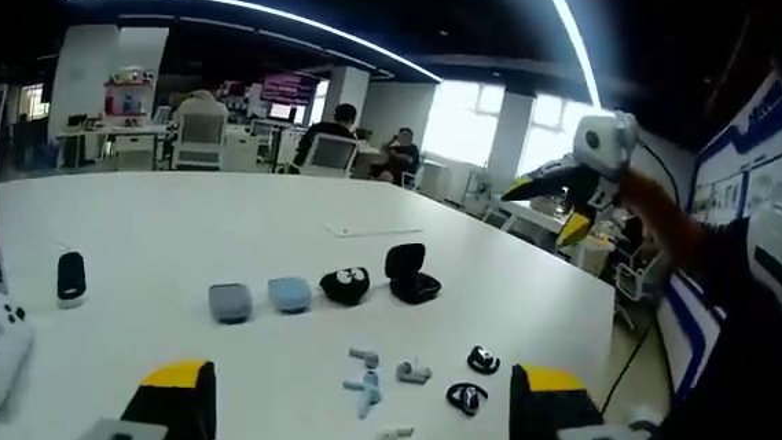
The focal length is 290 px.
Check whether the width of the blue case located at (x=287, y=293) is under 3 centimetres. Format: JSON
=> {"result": false}
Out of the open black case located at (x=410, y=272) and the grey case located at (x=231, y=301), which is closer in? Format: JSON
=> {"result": "grey case"}
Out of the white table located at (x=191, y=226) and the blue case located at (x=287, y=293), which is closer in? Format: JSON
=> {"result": "blue case"}
